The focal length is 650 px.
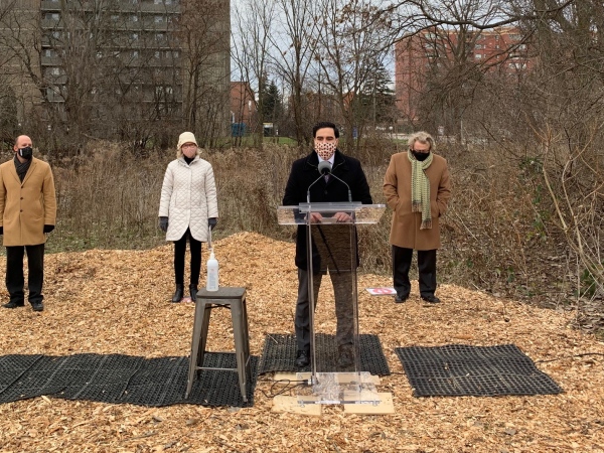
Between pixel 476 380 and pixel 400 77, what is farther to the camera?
pixel 400 77

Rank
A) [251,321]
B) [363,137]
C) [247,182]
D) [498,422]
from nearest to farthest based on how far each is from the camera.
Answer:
[498,422] → [251,321] → [247,182] → [363,137]

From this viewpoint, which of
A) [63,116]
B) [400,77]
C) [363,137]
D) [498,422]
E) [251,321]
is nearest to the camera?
[498,422]

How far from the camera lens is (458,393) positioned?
4173 millimetres

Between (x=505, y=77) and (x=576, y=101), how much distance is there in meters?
6.03

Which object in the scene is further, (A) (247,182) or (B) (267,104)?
(B) (267,104)

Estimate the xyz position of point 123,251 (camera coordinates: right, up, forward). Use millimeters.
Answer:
(-2553, -353, 9109)

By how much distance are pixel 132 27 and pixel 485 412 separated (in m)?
28.2

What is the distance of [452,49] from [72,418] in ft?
65.7

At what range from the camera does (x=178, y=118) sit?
27.9 meters

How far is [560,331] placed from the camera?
559 cm

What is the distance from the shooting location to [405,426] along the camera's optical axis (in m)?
3.71

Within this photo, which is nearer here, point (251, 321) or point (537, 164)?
point (251, 321)

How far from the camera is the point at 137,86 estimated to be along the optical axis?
28.3 m

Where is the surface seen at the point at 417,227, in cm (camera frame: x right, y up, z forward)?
(116, -1, 657)

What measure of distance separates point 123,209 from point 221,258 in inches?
126

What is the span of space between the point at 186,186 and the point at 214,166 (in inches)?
295

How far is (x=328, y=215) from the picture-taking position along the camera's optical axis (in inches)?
149

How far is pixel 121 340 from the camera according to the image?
5.41m

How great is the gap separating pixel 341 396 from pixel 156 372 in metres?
1.35

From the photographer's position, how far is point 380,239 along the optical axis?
9203mm

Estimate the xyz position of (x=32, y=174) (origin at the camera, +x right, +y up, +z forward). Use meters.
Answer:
(-2.66, 0.51, 6.26)

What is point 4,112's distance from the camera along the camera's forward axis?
1947 centimetres
